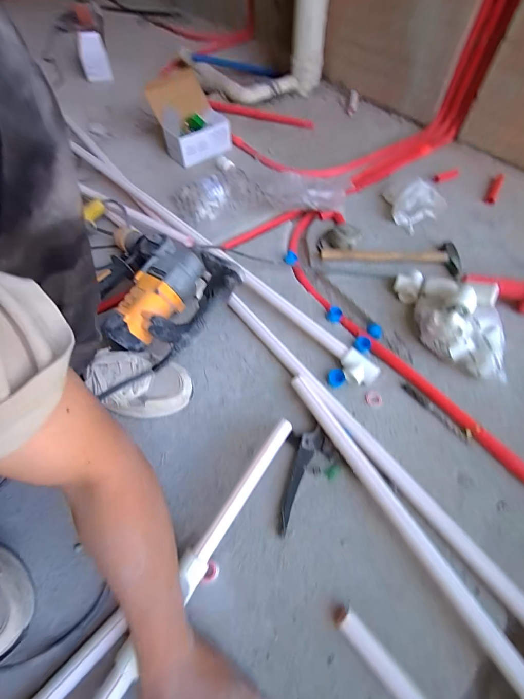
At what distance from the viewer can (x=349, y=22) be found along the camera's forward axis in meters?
1.089

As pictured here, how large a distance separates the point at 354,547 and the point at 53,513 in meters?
0.446

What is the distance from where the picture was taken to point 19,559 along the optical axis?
440 mm

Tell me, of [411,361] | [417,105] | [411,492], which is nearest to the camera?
[411,492]

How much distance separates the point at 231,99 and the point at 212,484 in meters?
1.331

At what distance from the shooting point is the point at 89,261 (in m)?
0.303

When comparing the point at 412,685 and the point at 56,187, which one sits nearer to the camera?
the point at 56,187

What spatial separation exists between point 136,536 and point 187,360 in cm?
33.3

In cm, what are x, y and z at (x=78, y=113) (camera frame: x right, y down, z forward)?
(-66.1, -85.0, 113.1)

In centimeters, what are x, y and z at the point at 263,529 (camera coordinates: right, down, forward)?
(0.2, 25.7, 44.9)

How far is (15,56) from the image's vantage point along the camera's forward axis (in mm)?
174

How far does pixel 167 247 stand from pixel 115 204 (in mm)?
287

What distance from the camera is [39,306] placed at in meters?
0.230

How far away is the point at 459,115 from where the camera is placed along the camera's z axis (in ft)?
3.159

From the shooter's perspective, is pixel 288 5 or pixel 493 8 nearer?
pixel 493 8

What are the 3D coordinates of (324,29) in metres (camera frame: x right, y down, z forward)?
(0.235, -1.197, 1.171)

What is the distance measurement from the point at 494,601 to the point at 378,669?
0.171m

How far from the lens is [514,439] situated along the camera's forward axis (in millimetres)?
527

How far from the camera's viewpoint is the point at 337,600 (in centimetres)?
40.2

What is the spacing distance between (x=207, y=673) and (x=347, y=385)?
42.3cm

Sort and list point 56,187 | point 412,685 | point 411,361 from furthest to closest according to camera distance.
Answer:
point 411,361 > point 412,685 > point 56,187

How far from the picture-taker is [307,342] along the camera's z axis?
2.001ft
